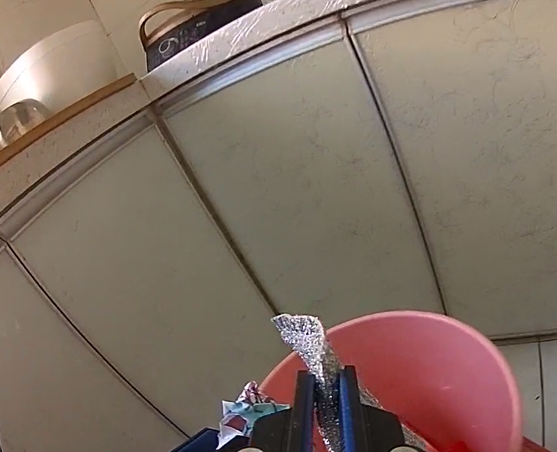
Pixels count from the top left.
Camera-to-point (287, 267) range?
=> 81.1 centimetres
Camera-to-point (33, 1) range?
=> 100.6 centimetres
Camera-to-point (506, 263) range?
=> 61.3 centimetres
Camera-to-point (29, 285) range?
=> 45.7 centimetres
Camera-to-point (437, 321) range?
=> 30.4 centimetres
